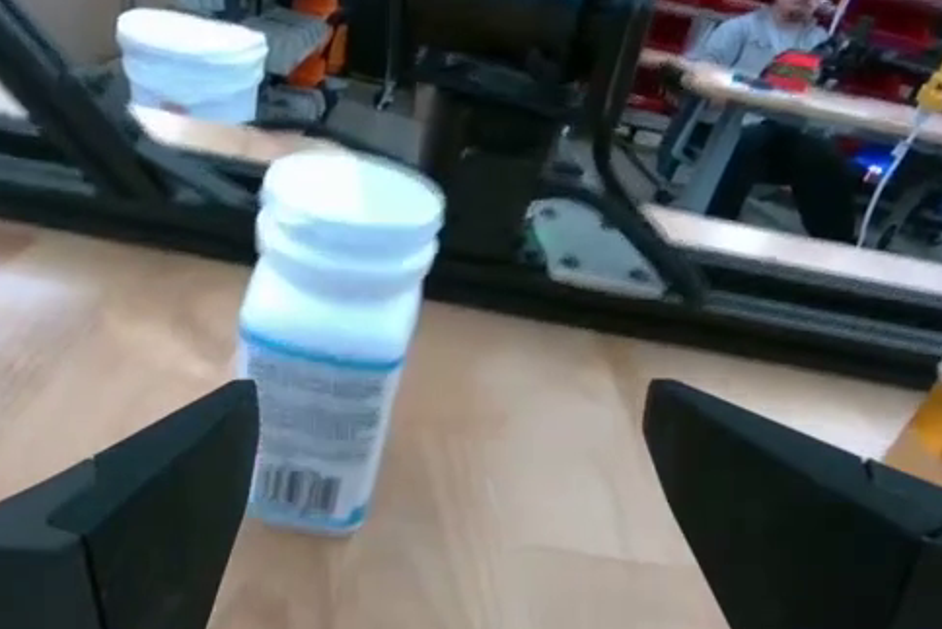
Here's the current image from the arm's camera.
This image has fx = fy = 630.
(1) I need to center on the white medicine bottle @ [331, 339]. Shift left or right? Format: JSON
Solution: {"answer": "left"}
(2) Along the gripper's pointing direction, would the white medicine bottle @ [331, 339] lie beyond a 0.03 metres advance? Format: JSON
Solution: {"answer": false}
